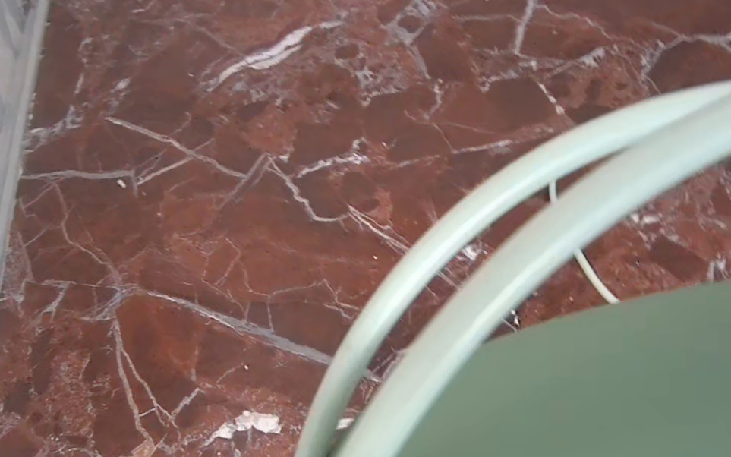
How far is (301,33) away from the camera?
441 millimetres

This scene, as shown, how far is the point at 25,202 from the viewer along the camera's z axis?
404 millimetres

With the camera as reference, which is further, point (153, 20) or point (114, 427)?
point (153, 20)

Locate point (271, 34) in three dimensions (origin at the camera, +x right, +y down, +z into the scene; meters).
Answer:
(-0.083, -0.153, 0.443)

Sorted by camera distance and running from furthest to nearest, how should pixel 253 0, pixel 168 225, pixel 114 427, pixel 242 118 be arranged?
1. pixel 253 0
2. pixel 242 118
3. pixel 168 225
4. pixel 114 427

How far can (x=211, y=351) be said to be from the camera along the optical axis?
0.354 m

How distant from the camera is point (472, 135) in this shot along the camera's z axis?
1.306 ft

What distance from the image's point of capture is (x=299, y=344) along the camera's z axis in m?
0.352

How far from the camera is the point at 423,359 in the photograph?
6.2cm

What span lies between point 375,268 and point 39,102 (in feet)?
1.104

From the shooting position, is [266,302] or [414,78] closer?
[266,302]

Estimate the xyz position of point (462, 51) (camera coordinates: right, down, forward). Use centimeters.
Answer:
(7.2, -12.7, 42.3)

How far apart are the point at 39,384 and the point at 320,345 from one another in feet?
0.714

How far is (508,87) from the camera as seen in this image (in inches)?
16.13

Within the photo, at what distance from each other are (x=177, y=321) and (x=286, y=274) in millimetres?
88

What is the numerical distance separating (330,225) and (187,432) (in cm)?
17.2

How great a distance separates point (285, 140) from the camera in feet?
1.337

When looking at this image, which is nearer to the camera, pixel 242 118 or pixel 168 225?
pixel 168 225

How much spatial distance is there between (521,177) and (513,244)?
0.080 feet

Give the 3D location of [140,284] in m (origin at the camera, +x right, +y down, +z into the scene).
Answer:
(-0.175, 0.041, 0.374)

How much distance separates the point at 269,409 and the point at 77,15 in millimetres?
391

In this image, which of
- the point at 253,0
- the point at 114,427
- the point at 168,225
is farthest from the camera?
the point at 253,0

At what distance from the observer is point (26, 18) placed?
53.8 cm
